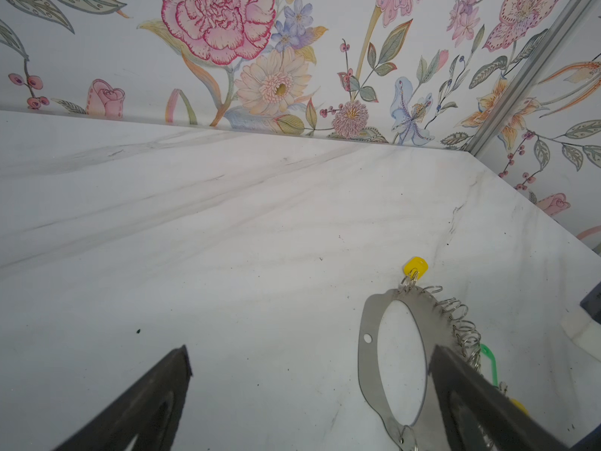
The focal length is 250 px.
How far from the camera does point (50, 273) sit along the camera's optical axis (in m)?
0.221

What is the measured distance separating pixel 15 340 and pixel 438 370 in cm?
26.7

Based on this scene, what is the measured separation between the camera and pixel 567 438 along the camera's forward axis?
23.2 cm

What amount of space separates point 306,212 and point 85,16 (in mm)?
374

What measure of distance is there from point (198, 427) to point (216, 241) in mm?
156

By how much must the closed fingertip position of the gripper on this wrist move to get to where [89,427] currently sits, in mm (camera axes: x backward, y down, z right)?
(31, -3, -54)

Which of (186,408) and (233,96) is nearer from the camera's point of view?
(186,408)

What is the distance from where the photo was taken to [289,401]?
0.656 feet

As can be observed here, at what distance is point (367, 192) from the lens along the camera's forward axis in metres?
0.430

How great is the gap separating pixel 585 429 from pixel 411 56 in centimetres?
58.4

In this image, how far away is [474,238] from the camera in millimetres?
420

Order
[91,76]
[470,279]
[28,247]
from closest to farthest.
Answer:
[28,247] → [470,279] → [91,76]

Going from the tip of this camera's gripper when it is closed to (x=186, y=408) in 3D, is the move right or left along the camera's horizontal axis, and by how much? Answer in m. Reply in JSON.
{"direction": "left", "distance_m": 0.082}

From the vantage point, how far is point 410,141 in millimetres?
678

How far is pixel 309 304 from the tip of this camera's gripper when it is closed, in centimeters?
16.8

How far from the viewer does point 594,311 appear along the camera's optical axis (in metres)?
0.158

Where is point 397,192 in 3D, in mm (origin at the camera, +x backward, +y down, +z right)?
(-456, -57, 180)

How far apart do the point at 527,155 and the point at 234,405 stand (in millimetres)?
862

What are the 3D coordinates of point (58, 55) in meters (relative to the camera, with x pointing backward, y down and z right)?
(-0.353, -0.217, -0.330)

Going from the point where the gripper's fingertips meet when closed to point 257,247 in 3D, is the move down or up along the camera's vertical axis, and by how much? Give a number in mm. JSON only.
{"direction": "up", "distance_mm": 25}

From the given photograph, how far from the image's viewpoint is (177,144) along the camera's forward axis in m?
0.386

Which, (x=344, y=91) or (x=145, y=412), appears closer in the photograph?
(x=145, y=412)

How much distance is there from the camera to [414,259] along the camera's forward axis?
13.54 inches

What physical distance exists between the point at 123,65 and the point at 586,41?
94.1cm

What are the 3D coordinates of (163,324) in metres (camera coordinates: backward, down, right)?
(-0.216, 0.076, -0.113)

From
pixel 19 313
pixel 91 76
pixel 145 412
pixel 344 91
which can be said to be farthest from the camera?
pixel 344 91

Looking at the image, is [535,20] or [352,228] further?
[535,20]
